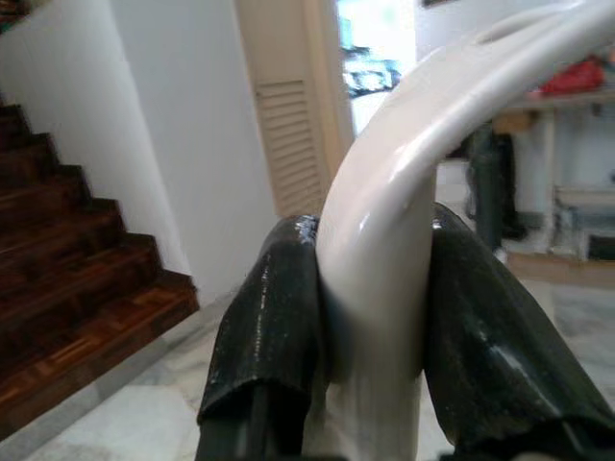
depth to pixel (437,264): 7 cm
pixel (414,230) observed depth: 6 cm
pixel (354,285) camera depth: 6 cm
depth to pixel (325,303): 7 cm
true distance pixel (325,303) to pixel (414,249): 2 cm
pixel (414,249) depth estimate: 6 cm
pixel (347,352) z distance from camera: 7 cm
